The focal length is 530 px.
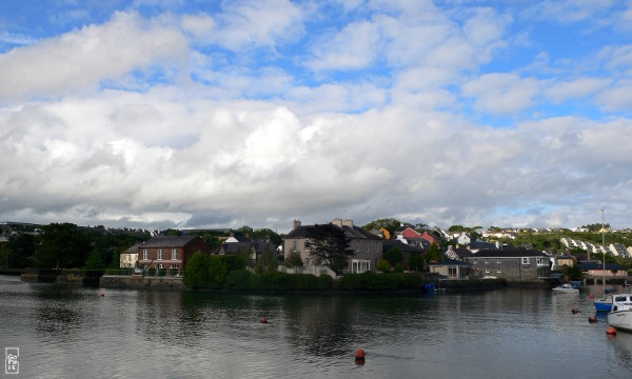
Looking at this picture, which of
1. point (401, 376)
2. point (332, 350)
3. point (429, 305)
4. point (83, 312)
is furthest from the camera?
point (429, 305)

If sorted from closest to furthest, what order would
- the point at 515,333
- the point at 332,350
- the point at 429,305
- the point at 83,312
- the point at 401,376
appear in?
the point at 401,376 < the point at 332,350 < the point at 515,333 < the point at 83,312 < the point at 429,305

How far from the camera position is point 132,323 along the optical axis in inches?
1928

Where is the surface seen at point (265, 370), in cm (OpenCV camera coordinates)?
(-279, 1006, 2977)

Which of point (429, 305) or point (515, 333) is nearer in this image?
point (515, 333)

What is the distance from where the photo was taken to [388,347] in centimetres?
3669

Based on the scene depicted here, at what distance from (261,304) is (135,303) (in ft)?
55.0

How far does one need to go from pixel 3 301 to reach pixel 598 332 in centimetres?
6897

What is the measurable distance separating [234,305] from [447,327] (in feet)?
95.5

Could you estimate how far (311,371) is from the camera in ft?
97.5

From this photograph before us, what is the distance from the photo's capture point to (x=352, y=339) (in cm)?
4025

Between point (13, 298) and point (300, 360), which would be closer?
point (300, 360)

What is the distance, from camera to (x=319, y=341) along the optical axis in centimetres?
3941

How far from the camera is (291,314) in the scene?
189 feet

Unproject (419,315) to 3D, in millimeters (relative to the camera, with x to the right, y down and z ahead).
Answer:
(11318, 13731, 58312)

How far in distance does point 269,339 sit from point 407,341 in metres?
10.3

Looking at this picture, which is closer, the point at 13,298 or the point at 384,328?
the point at 384,328

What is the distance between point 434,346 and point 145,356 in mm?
19503

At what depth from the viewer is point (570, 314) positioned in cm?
6191

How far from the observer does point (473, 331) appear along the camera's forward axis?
152 ft

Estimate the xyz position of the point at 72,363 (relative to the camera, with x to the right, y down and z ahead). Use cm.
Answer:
(-1397, 999, 3062)

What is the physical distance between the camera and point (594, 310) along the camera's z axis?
223ft

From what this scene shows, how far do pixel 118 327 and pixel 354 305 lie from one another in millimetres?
31575
